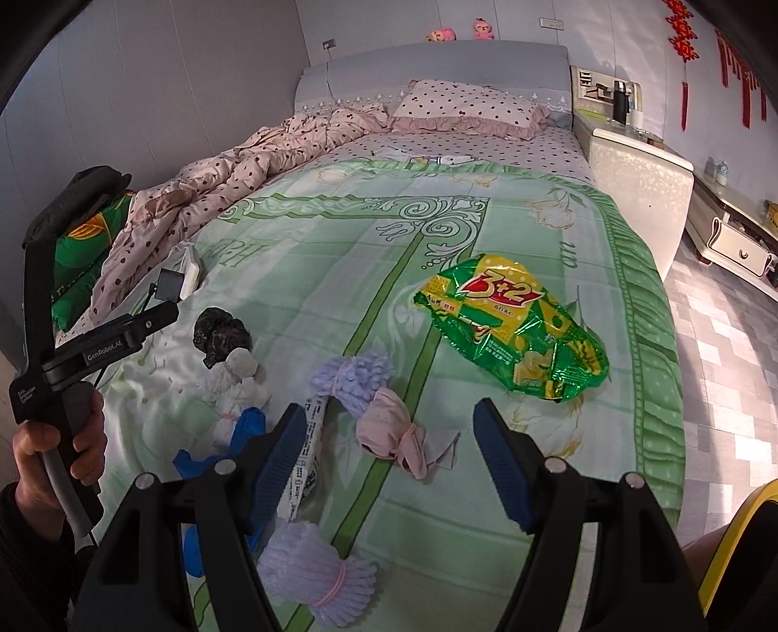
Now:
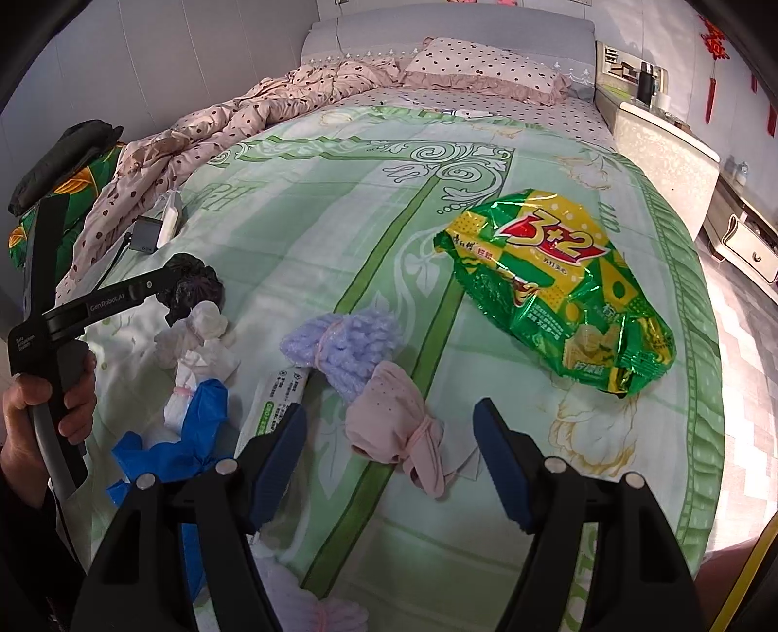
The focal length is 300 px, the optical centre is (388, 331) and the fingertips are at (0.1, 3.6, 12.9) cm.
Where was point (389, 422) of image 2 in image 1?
[386, 427]
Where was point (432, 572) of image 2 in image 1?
[422, 537]
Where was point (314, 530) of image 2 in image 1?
[336, 510]
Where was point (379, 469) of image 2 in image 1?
[382, 464]
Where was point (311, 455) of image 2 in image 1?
[332, 458]
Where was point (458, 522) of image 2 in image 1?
[441, 499]
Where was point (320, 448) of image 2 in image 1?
[338, 453]
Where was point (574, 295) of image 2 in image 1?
[521, 330]
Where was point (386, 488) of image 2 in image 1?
[387, 477]
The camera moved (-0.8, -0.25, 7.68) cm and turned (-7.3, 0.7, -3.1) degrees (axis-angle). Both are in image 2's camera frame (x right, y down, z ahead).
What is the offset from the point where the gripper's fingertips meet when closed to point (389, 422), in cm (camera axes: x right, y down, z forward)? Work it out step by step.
Match in image 1: (386, 427)
Lens distortion: too large to triangulate
Depth by eye ~ 14.5 cm
Right of the camera = (x - centre x) * depth / focal length = (389 - 388) * 14.5 / 300 = 0.0 cm
Down from the camera = (y - centre y) * depth / focal length = (422 - 331) * 14.5 / 300 = 4.4 cm
Offset = (right, down, depth) - fingertips = (0.0, 4.4, 14.5) - (0.1, 3.6, 12.9) = (-0.1, 0.8, 1.6) cm
Between the fingers? maybe
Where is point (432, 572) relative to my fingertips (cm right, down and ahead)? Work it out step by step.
Match in image 1: (422, 537)
Lens distortion: too large to triangulate
Depth by eye ~ 11.8 cm
Right of the camera ~ 2.3 cm
Down from the camera ~ 12.7 cm
Offset = (right, down, depth) - fingertips = (2.3, 12.7, 11.8) - (0.1, 3.6, 12.9) = (2.2, 9.1, -1.1) cm
Between the fingers? no
